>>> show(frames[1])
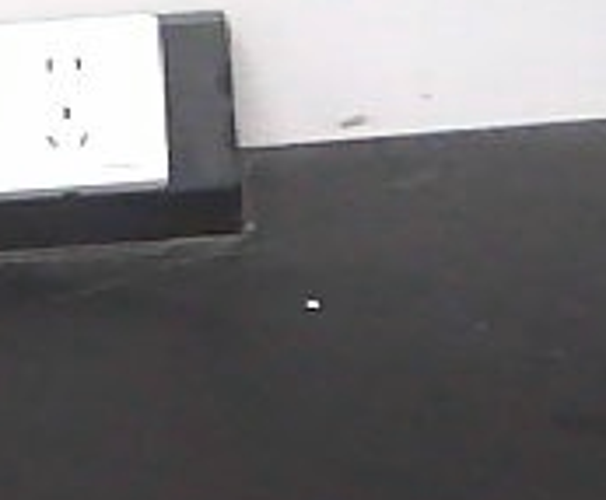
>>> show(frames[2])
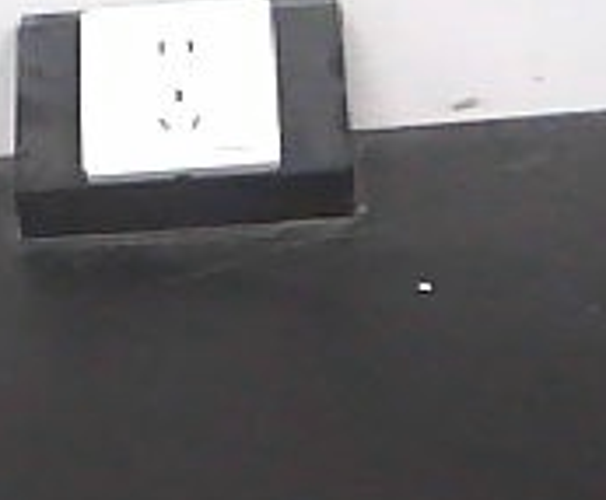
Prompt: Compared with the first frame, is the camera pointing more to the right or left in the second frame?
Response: left

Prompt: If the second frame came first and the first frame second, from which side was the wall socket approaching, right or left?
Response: right

